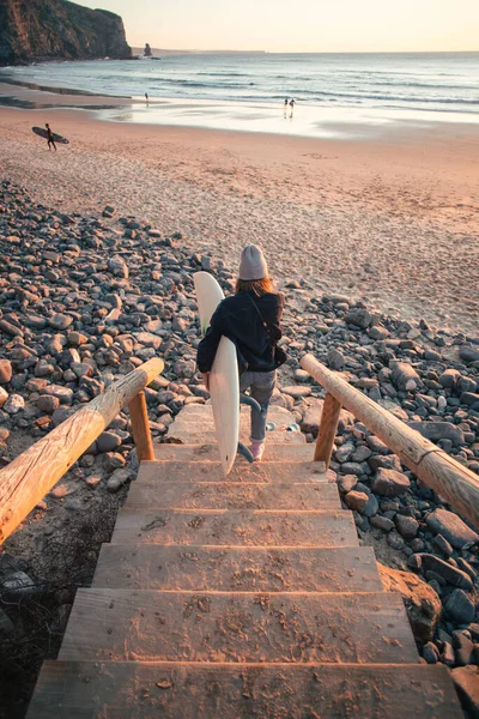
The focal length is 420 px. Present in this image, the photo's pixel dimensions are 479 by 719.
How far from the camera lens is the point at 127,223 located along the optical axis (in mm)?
9438

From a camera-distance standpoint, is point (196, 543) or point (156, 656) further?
point (196, 543)

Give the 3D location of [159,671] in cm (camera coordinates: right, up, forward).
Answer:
(-26, -101, 136)

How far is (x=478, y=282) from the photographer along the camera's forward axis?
308 inches

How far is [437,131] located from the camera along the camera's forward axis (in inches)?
832

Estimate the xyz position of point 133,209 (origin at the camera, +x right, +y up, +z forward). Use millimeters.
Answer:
(-2704, 3835, 10688)

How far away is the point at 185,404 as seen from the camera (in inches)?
177

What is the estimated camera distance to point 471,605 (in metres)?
2.58

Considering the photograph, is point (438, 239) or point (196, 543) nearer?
point (196, 543)

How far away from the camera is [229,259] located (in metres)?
8.42

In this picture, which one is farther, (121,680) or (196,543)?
(196,543)

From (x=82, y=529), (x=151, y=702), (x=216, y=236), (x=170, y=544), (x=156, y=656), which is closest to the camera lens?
(x=151, y=702)

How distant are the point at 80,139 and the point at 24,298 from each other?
15297mm

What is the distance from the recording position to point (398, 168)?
49.7 feet

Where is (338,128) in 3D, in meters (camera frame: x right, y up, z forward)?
(5.22, 12.17, 22.11)

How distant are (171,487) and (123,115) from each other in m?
28.0

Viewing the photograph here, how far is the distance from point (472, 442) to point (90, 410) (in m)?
3.88

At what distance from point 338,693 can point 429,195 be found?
13559 mm

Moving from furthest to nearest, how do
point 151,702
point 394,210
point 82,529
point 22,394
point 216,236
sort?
point 394,210
point 216,236
point 22,394
point 82,529
point 151,702

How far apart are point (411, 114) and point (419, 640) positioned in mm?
32051

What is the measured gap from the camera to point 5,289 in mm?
6066

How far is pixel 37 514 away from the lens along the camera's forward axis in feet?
9.76

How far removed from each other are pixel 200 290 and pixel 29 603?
2761mm
